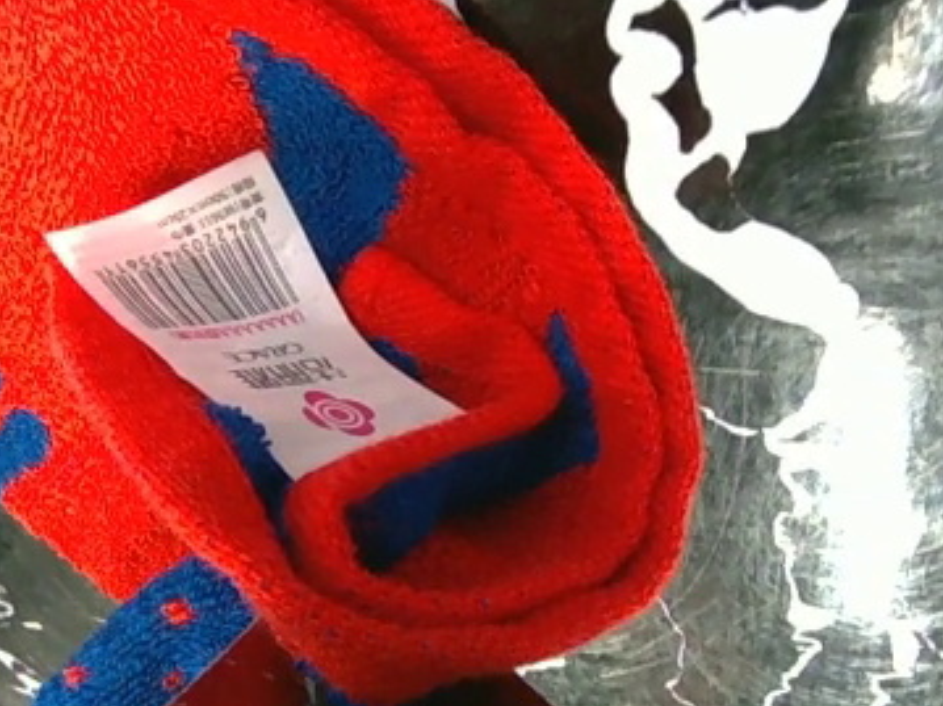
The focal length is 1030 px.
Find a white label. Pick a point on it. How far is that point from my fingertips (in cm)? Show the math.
Where the fingertips would meet: at (365, 555), depth ≈ 14.9 cm
White label: at (206, 271), depth ≈ 12.7 cm
Ahead = object depth − fingertip depth = 12.7 − 14.9 = -2.2 cm
Right of the fingertips ≈ -1.9 cm
Down from the fingertips ≈ -3.8 cm
Straight-line distance = √(ahead² + right² + down²) = √((-2.2)² + (-1.9)² + (-3.8)²) = 4.8 cm
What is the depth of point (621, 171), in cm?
11.9
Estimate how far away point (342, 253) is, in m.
0.123
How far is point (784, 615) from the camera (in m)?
0.169
